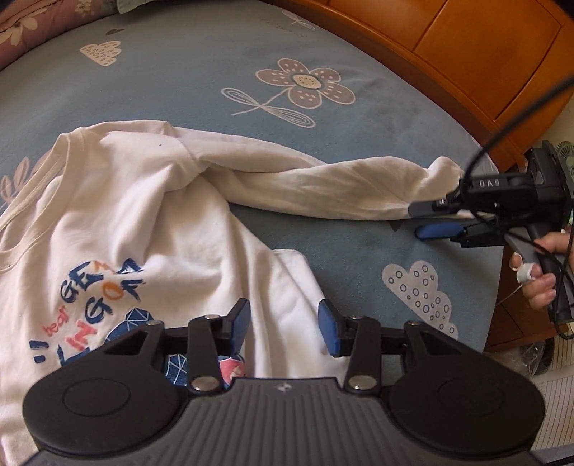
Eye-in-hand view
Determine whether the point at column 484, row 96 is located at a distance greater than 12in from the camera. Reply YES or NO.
YES.

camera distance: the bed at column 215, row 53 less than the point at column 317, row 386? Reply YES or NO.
NO.

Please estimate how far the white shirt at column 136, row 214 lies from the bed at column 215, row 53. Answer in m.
0.345m.

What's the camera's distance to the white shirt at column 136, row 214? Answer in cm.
17.3cm.

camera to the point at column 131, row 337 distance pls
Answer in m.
0.080m.

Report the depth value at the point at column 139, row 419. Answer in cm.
4.3cm.

